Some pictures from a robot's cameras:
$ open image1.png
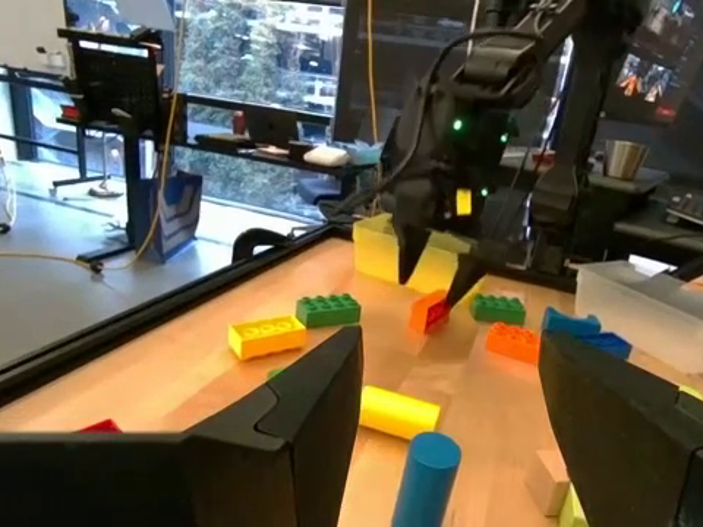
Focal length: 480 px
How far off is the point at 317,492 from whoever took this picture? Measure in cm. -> 7.1 centimetres
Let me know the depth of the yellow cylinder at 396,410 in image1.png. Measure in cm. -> 34.8 centimetres
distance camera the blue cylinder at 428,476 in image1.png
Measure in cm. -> 24.9 centimetres
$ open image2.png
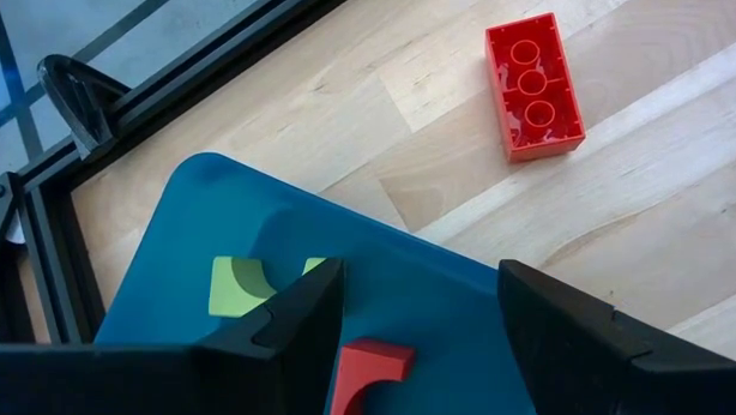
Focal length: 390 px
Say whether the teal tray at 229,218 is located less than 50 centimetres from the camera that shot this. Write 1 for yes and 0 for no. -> 1
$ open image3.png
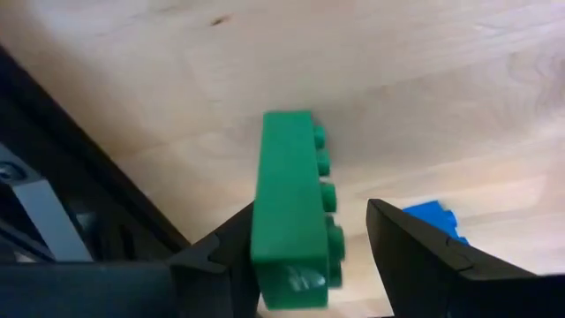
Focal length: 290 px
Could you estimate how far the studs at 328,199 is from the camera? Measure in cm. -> 8.4 centimetres
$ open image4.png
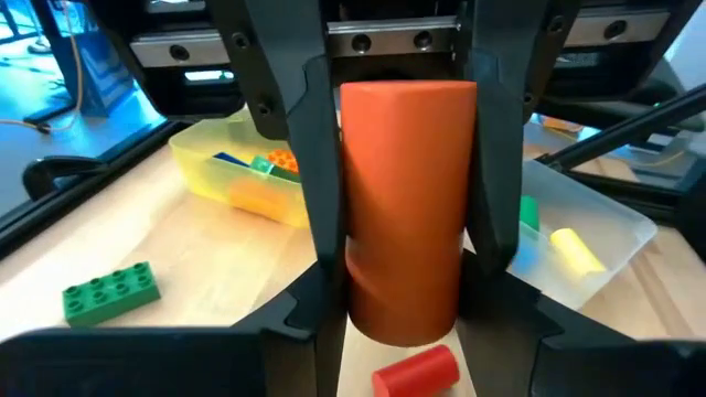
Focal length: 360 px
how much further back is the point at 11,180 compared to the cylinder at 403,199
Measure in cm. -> 171.5 centimetres
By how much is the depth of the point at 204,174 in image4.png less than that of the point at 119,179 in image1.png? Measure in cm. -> 340.7 centimetres
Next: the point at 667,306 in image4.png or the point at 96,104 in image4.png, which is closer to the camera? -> The point at 667,306 in image4.png
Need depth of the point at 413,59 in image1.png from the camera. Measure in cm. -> 301.4 centimetres
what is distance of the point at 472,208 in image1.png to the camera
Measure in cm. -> 48.7 centimetres
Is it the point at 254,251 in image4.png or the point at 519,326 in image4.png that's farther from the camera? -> The point at 254,251 in image4.png
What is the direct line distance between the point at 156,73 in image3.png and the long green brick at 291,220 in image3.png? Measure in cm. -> 8.0 centimetres
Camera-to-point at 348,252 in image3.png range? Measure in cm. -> 19.6 centimetres
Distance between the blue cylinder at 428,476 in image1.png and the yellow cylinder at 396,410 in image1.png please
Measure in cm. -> 9.9 centimetres
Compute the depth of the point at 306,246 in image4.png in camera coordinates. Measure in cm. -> 38.0 centimetres
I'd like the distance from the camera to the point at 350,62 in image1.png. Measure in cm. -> 316.3 centimetres
